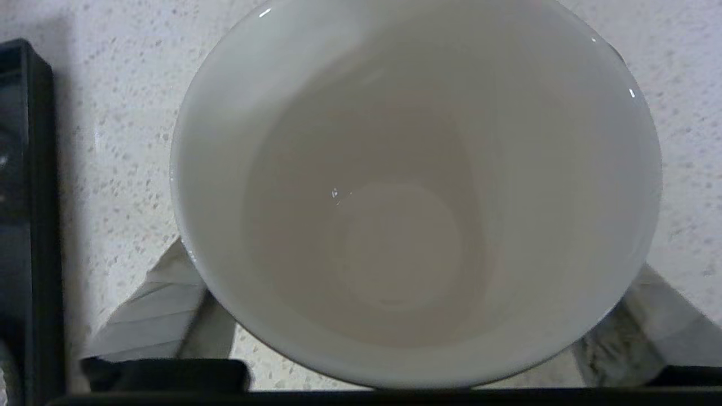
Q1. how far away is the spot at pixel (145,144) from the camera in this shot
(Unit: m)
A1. 0.182 m.

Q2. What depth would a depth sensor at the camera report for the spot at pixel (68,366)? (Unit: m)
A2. 0.164 m.

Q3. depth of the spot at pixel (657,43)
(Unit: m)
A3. 0.185 m.

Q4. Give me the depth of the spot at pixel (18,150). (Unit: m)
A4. 0.187 m.

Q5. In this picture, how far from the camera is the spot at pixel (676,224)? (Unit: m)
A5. 0.163 m.

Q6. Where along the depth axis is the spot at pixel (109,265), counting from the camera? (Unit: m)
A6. 0.168 m.

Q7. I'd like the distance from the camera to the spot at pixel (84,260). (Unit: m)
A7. 0.171 m.

